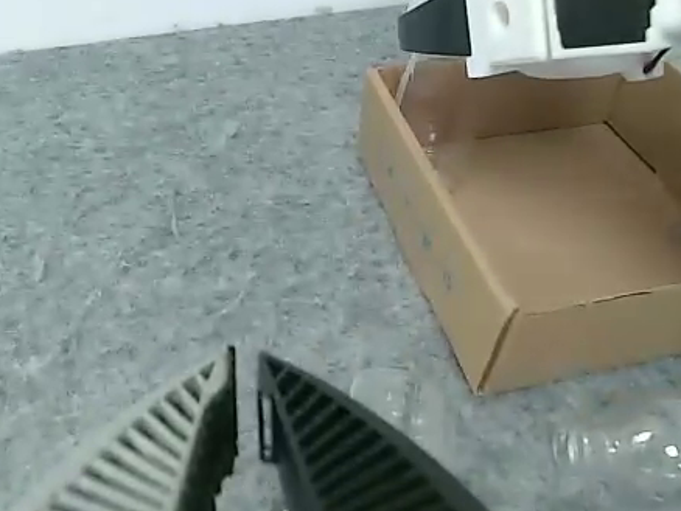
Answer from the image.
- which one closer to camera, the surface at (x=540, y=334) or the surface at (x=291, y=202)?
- Going with the surface at (x=540, y=334).
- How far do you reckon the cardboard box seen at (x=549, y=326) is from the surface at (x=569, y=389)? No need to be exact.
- Looks like 5 cm.
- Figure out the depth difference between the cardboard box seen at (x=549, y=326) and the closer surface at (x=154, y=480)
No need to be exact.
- Roughly 20 cm.
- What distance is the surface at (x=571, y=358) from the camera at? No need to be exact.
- I'd estimate 31 cm.
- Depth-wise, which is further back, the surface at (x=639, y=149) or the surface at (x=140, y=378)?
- My answer is the surface at (x=639, y=149).
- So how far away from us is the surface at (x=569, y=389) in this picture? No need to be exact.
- Close to 32 cm.
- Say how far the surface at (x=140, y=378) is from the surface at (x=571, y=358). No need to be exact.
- ~19 cm
